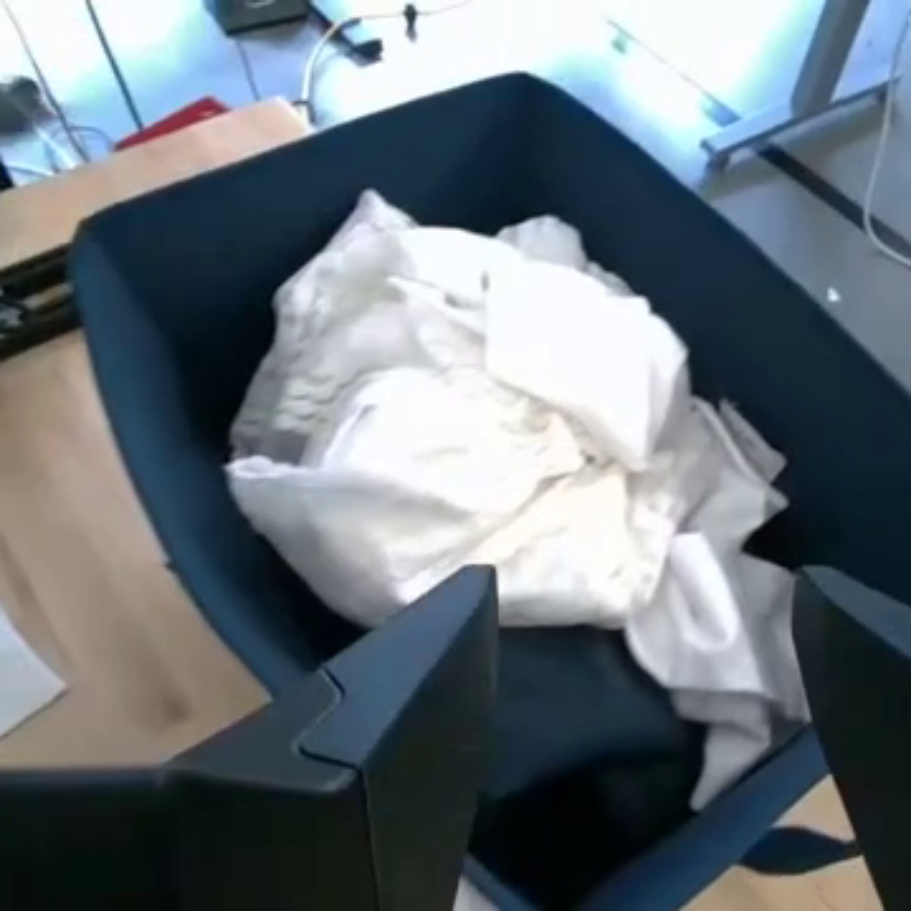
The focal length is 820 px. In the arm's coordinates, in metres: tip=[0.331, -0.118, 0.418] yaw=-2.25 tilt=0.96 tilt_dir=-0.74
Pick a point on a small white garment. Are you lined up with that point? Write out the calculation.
Small white garment: pixel (471, 428)
Going straight down, the gripper lands at: (535, 881)
Gap right in the picture ≈ -0.037 m
Gap up in the picture ≈ 0.164 m
Picture right, in the arm's axes = (cos(yaw), sin(yaw)) = (cos(-2.25), sin(-2.25)) = (-0.628, -0.778)
Picture up, in the arm's axes = (-sin(yaw), cos(yaw)) = (0.778, -0.628)
Move = gap right × picture right + gap up × picture up = -0.037 × (-0.628, -0.778) + 0.164 × (0.778, -0.628) = (0.151, -0.074) m
New position = tip + move = (0.331, -0.118) + (0.151, -0.074) = (0.482, -0.192) m
Length of the move = √(0.151² + (-0.074)²) = 0.168 m
Lined up (within 0.02 m)? 0.168 ≥ 0.02, so no
